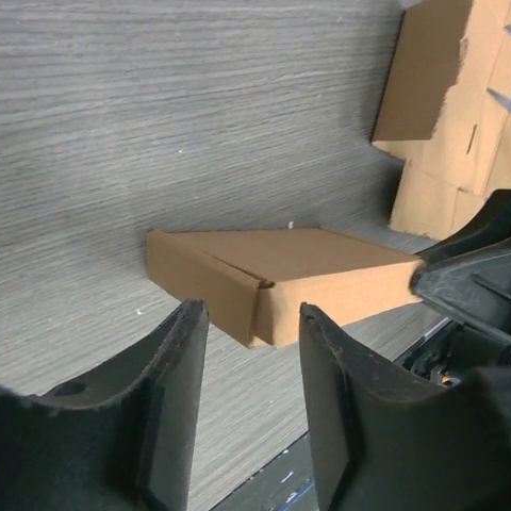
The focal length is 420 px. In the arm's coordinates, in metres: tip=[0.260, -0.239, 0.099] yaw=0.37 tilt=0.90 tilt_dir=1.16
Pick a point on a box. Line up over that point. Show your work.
Box: pixel (253, 277)
Spot straight below the gripper: (163, 268)
Offset right in the picture ~ 0.012 m
Offset up in the picture ~ 0.006 m (measured in the arm's xy plane; from this camera angle, the point appears below the landing spot)
Picture right, in the arm's axes = (cos(yaw), sin(yaw)) = (cos(0.37), sin(0.37)) = (0.932, 0.362)
Picture up, in the arm's axes = (-sin(yaw), cos(yaw)) = (-0.362, 0.932)
Move = offset right * picture right + offset up * picture up = 0.012 * (0.932, 0.362) + 0.006 * (-0.362, 0.932) = (0.009, 0.010) m
Target = tip + move = (0.260, -0.239) + (0.009, 0.010) = (0.269, -0.229) m
Length of the move = sqrt(0.009**2 + 0.010**2) = 0.013 m
Already lined up (within 0.02 m)? 0.013 < 0.02, so yes
